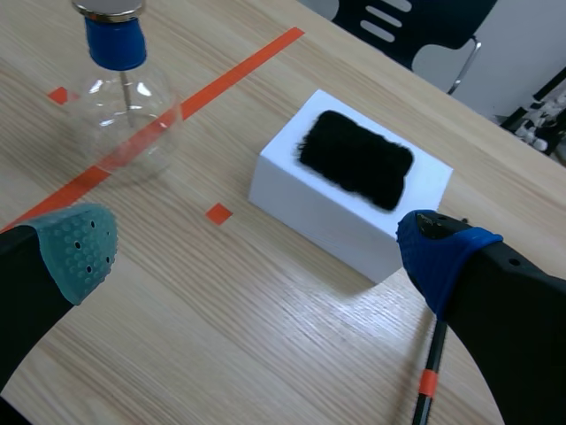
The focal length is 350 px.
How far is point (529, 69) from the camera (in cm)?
144.8
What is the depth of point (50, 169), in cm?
32.3
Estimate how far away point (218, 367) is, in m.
0.275
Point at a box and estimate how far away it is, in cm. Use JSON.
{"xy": [350, 227], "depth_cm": 29.6}
